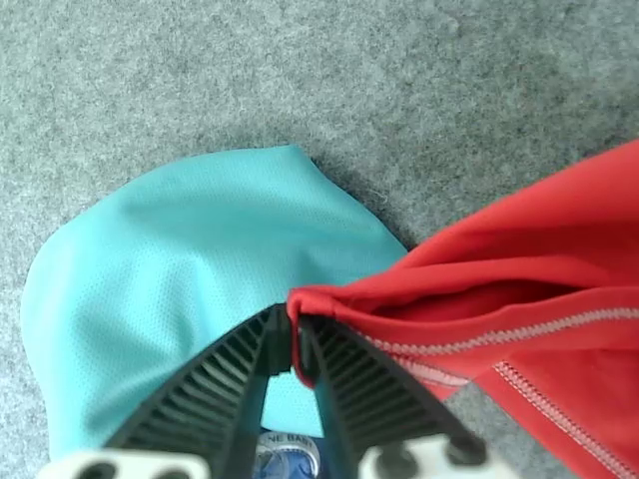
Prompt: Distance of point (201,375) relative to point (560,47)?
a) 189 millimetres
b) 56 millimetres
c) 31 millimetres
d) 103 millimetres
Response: a) 189 millimetres

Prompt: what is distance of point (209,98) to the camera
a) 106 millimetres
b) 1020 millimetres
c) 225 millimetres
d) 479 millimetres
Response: c) 225 millimetres

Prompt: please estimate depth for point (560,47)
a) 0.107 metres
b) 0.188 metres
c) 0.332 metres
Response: b) 0.188 metres

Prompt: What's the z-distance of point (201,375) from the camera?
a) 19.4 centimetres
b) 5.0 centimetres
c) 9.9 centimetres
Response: c) 9.9 centimetres

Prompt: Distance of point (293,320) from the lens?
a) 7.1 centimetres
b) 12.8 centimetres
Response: b) 12.8 centimetres

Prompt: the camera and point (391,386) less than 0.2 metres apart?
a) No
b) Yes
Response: b) Yes

